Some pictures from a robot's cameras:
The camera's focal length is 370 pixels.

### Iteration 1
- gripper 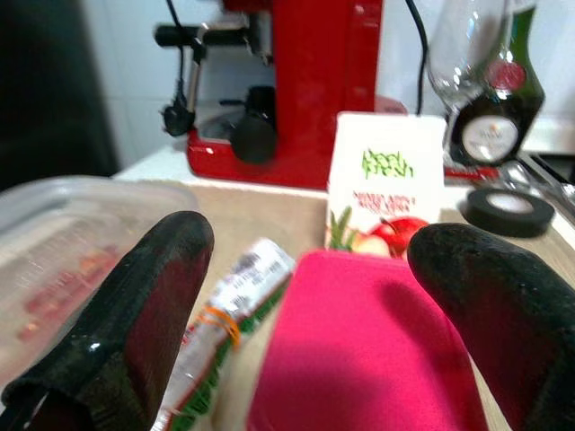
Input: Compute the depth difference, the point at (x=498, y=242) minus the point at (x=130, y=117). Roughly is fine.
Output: Around -57 cm.
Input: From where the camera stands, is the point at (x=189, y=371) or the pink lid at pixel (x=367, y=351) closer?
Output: The pink lid at pixel (x=367, y=351).

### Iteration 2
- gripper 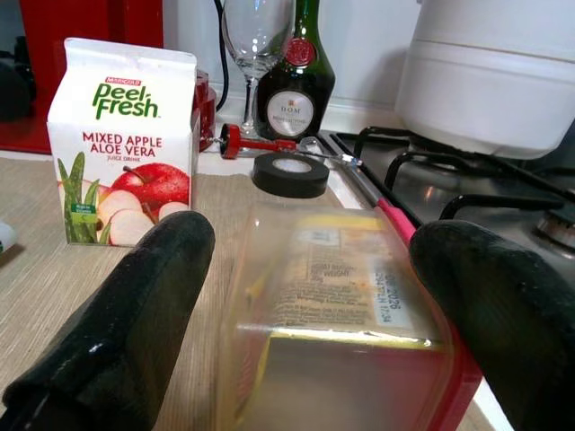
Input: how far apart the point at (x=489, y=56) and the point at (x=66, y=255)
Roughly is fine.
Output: Around 38 cm.
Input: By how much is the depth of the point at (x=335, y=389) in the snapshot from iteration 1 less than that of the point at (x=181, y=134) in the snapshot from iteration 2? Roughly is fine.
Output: 8 cm.
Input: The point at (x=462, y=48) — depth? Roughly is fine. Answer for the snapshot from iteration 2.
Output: Around 35 cm.
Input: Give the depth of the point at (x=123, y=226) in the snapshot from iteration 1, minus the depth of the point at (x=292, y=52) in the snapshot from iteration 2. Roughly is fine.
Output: -20 cm.
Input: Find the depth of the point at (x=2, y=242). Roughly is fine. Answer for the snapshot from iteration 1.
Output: Around 20 cm.
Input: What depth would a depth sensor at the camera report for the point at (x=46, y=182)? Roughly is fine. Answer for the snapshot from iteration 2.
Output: Around 26 cm.
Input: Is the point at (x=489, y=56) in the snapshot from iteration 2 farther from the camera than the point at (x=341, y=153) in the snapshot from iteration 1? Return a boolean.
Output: True
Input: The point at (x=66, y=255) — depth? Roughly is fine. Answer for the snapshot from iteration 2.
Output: Around 19 cm.
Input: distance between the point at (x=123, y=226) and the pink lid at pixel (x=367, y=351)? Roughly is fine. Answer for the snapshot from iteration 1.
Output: Around 16 cm.
